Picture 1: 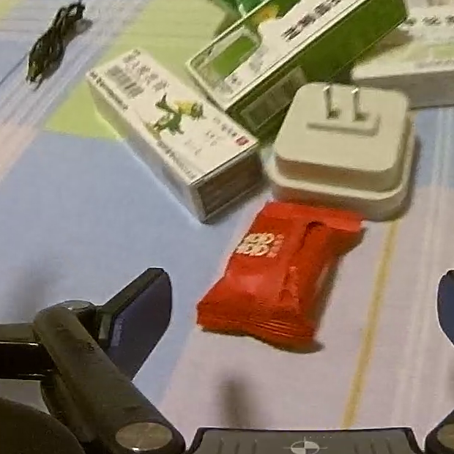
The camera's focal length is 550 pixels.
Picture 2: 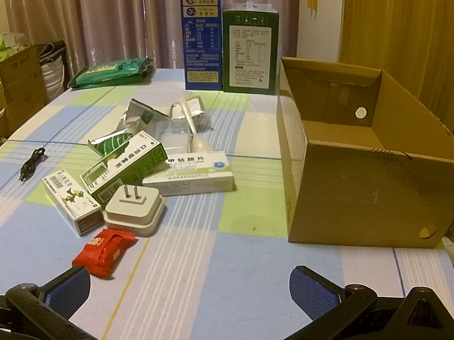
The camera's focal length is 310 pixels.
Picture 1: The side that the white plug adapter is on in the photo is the right.
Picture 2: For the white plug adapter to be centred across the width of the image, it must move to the right.
